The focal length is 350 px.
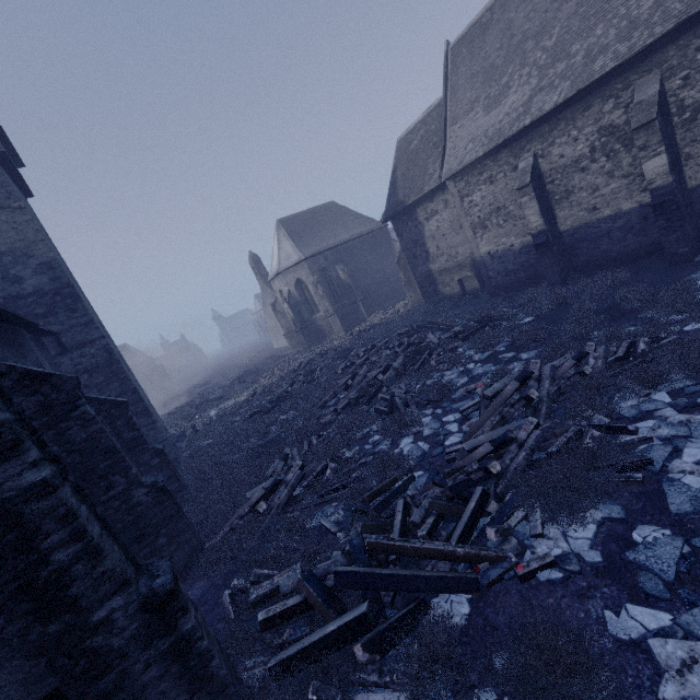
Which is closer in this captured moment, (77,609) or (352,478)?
(77,609)

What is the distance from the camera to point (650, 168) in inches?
454

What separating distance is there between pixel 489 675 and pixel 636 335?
332 inches

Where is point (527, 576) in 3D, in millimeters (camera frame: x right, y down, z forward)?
(2243, 2865, 4418)

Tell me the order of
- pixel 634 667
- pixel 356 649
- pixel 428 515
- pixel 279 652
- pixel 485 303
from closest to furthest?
pixel 634 667
pixel 356 649
pixel 279 652
pixel 428 515
pixel 485 303

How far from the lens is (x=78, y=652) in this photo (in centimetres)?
347

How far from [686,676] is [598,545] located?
4.94ft

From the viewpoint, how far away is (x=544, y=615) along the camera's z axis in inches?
148

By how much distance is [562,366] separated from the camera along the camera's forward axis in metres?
7.98

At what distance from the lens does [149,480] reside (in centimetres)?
754

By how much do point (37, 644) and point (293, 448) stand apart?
7546 millimetres

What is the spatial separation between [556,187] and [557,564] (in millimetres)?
15561

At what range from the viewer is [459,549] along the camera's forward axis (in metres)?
4.89

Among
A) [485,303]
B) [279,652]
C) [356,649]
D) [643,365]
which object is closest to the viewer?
[356,649]

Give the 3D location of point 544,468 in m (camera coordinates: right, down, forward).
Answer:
(3.06, 1.87, 5.52)

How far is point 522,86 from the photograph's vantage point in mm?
14961

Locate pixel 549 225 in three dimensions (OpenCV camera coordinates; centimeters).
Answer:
(872, -542, 1529)

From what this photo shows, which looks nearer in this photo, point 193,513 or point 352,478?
point 352,478

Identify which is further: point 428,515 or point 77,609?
point 428,515

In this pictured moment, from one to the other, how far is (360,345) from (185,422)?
1356 cm

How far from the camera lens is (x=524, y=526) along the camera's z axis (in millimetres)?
5066

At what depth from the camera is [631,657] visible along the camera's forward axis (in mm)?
3332

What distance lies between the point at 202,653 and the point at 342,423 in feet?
25.3
